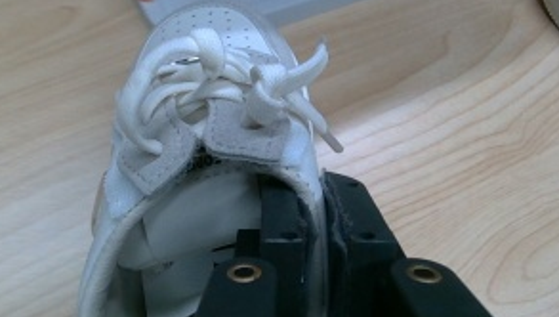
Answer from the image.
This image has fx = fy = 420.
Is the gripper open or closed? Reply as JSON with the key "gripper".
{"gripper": "closed"}
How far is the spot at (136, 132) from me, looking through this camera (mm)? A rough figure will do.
96
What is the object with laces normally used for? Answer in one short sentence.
It is worn on the foot to protect it when walking.
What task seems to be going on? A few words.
Gripping a shoe by its side
